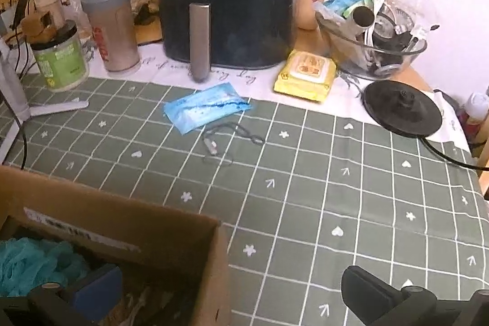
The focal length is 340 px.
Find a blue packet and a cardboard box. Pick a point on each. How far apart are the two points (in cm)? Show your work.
Blue packet: pixel (216, 102), depth ≈ 52.1 cm
Cardboard box: pixel (164, 242), depth ≈ 23.8 cm
Offset in the image plane ≈ 17.5 cm
Depth offset = 52.1 − 23.8 = 28.3 cm
Straight-line distance = √(offset in the image plane² + depth offset²) = √(17.5² + 28.3²) = 33.3 cm
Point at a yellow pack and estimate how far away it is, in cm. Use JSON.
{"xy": [306, 76], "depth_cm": 52.9}
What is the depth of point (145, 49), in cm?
67.1
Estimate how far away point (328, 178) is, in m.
0.439
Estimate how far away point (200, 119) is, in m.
0.496
